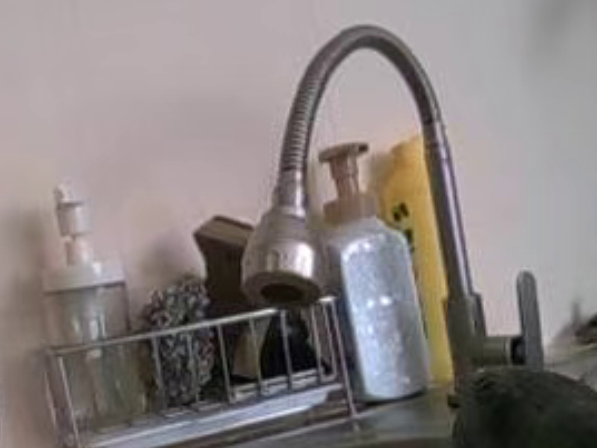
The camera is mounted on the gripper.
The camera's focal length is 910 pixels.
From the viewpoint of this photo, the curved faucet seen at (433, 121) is 25.2 in away.
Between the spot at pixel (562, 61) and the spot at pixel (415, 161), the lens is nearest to the spot at pixel (415, 161).
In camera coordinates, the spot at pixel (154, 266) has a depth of 26.3 in.
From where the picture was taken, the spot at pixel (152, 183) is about 26.6 in away.
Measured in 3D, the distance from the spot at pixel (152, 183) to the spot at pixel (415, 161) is 8.3 in.
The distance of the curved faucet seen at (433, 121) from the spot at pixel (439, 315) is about 6.0 in.
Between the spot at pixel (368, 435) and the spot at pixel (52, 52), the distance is 13.8 in.
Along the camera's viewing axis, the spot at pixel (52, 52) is 25.8 in out.
